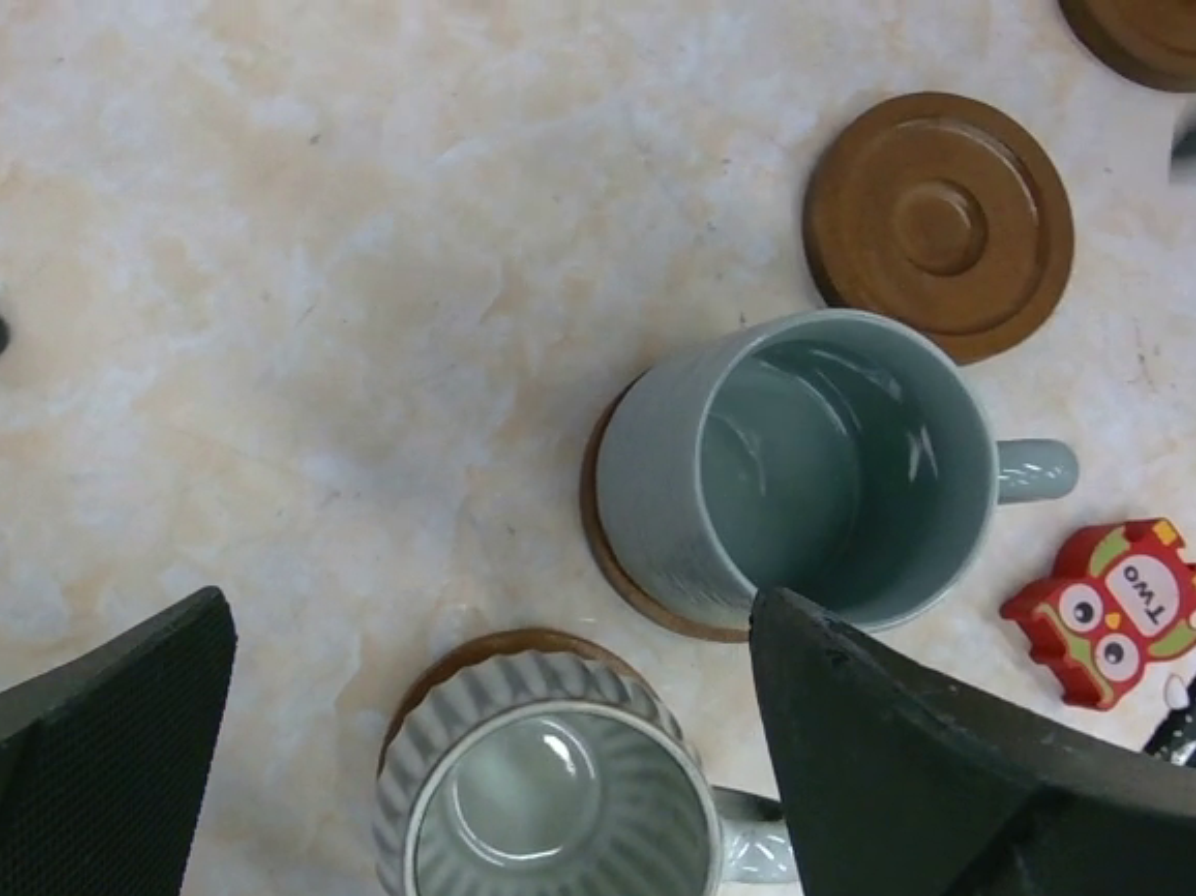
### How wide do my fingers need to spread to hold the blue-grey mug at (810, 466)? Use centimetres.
11

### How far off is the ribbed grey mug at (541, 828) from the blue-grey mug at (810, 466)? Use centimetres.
16

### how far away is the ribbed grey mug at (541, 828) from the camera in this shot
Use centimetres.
31

